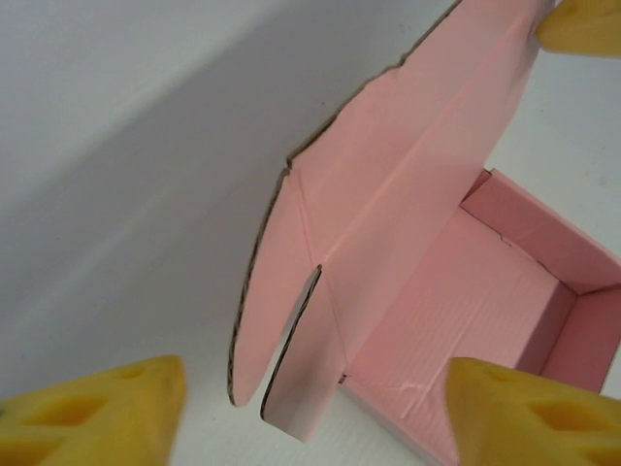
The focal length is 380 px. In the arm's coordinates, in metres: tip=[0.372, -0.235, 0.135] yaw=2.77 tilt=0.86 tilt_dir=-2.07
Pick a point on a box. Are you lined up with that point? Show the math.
Box: at (516, 290)
Spot straight below the gripper: (283, 382)
Error right in the image ~ 0.145 m
Error up in the image ~ 0.054 m
Image right, in the arm's axes = (cos(yaw), sin(yaw)) = (cos(2.77), sin(2.77)) = (-0.932, 0.363)
Image up, in the arm's axes = (-sin(yaw), cos(yaw)) = (-0.363, -0.932)
Move = error right * image right + error up * image up = 0.145 * (-0.932, 0.363) + 0.054 * (-0.363, -0.932) = (-0.155, 0.002) m
Target = tip + move = (0.372, -0.235) + (-0.155, 0.002) = (0.217, -0.233) m
Distance to move = sqrt((-0.155)**2 + 0.002**2) = 0.155 m
Lined up (within 0.02 m)? 0.155 >= 0.02, so no
